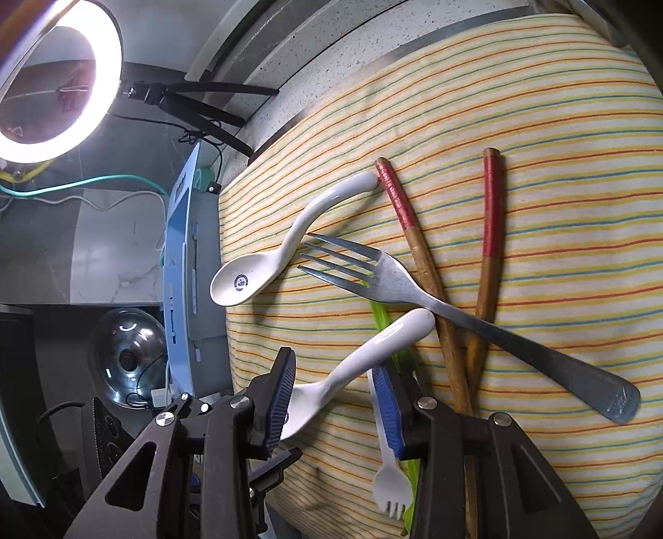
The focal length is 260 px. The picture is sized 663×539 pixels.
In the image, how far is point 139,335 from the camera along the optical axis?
59.0 cm

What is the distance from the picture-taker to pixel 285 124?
0.856 ft

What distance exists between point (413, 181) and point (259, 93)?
1.018 ft

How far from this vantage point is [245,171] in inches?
9.30

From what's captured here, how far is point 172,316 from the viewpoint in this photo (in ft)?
1.204

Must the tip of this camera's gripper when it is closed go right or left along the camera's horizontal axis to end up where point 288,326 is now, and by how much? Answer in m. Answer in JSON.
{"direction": "left", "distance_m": 0.034}

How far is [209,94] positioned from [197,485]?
497 millimetres

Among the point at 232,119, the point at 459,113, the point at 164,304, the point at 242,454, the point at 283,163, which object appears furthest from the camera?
the point at 164,304

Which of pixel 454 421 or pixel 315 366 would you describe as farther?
pixel 315 366

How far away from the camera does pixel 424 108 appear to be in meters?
0.105

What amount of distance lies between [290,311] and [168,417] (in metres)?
0.126

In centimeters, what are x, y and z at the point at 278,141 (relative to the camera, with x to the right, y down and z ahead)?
(-4.9, -12.9, 19.5)

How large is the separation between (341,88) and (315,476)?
1.130 ft

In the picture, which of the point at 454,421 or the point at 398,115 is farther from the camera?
the point at 398,115

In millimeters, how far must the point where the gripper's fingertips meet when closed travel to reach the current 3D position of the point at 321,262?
58

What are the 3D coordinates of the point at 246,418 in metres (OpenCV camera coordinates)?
(-0.028, 0.042, 0.071)

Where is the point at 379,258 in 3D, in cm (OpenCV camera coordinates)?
(2.2, -1.4, 11.9)

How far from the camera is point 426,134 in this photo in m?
0.106

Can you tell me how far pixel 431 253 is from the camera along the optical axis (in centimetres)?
10.8

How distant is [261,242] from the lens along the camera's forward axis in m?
0.214

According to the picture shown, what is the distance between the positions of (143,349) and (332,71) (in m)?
0.791

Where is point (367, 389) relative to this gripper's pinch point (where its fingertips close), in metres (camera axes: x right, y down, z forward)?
(0.018, 0.020, 0.006)

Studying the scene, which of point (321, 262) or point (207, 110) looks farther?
point (207, 110)

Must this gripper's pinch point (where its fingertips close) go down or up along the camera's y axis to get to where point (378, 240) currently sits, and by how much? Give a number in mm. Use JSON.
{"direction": "up", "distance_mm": 61}

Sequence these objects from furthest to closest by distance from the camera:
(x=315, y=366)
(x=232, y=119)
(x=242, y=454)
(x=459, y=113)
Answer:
1. (x=232, y=119)
2. (x=315, y=366)
3. (x=459, y=113)
4. (x=242, y=454)

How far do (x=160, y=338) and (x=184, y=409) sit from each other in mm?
593

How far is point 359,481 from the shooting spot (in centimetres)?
13.4
